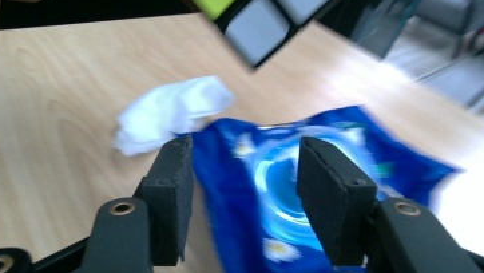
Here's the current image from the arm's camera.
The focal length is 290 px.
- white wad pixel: x=170, y=113
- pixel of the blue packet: x=281, y=193
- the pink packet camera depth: Pink packet not found.
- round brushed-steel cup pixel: Not visible.
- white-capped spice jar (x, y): No white-capped spice jar in this image.
